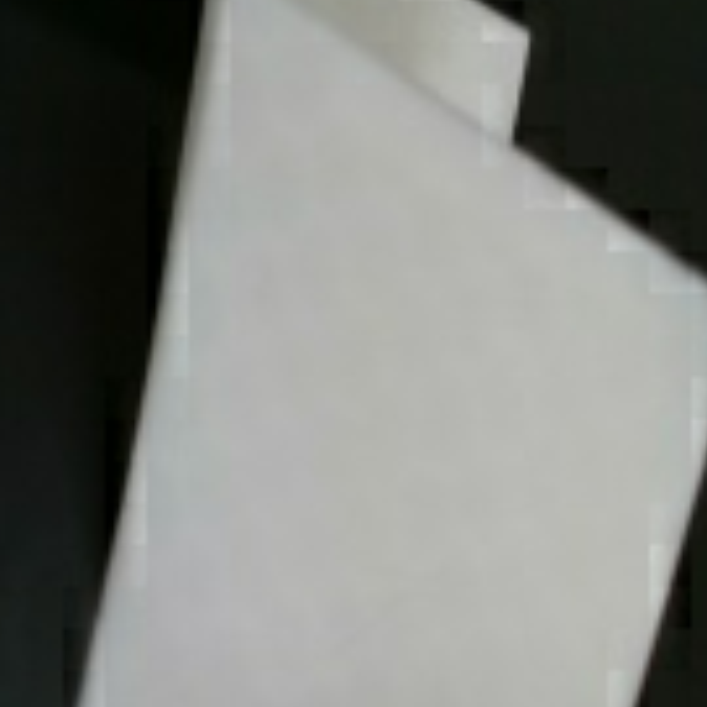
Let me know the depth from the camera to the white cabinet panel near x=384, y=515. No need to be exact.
0.09 meters
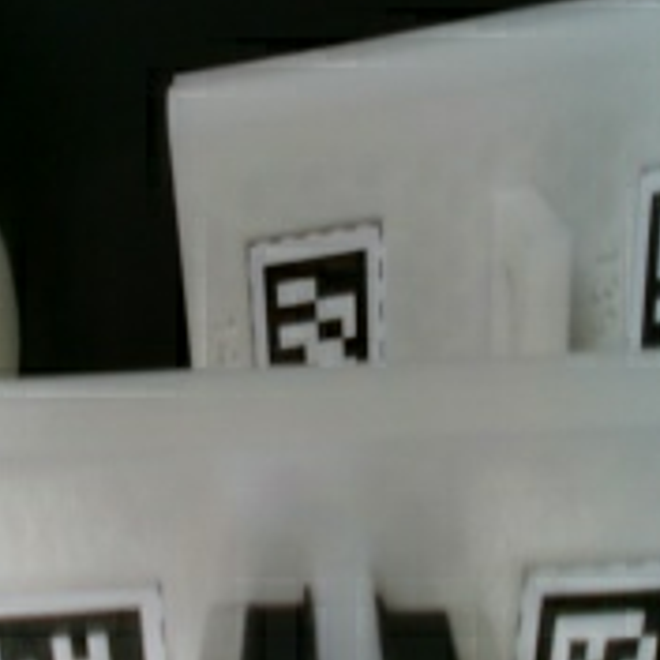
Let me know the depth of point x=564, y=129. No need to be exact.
0.12 meters
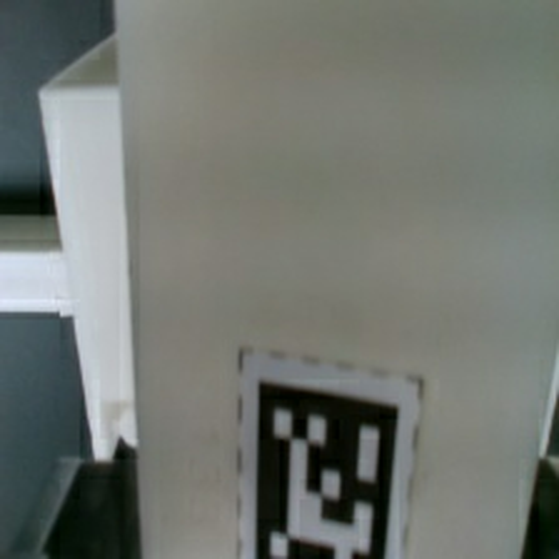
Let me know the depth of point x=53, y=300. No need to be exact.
0.22 meters
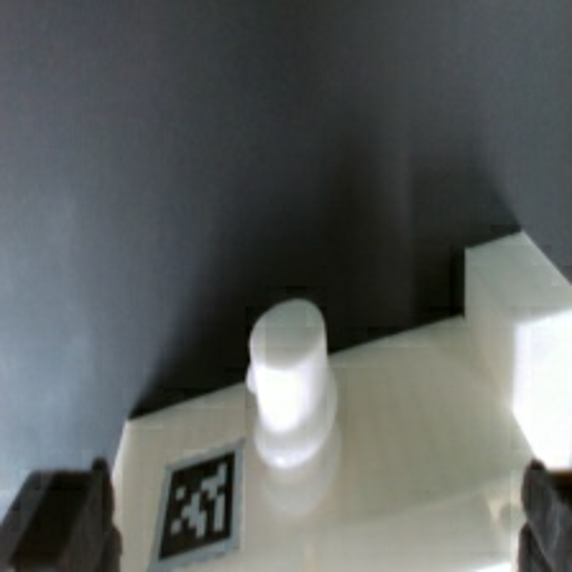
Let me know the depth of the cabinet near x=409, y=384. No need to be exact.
0.13 meters
